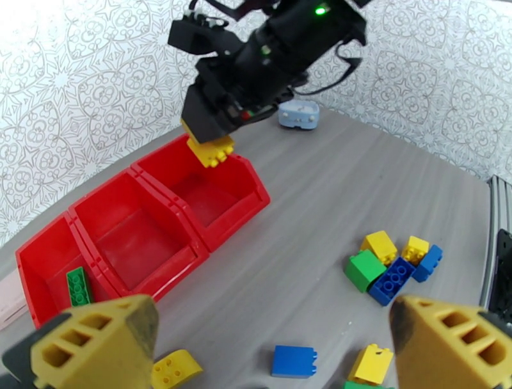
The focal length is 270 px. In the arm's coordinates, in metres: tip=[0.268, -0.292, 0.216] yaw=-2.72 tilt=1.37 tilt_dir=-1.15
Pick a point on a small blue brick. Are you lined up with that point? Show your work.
Small blue brick: at (293, 361)
Where the gripper would land if it went straight down: (266, 385)
Gap right in the image ≈ 0.025 m
Gap up in the image ≈ 0.023 m
Image right, in the arm's axes = (cos(yaw), sin(yaw)) = (cos(-2.72), sin(-2.72)) = (-0.912, -0.409)
Image up, in the arm's axes = (-sin(yaw), cos(yaw)) = (0.409, -0.912)
Move = gap right × image right + gap up × image up = 0.025 × (-0.912, -0.409) + 0.023 × (0.409, -0.912) = (-0.013, -0.031) m
New position = tip + move = (0.268, -0.292) + (-0.013, -0.031) = (0.255, -0.323) m
Length of the move = √((-0.013)² + (-0.031)²) = 0.034 m
Lined up (within 0.02 m)? 0.034 ≥ 0.02, so no
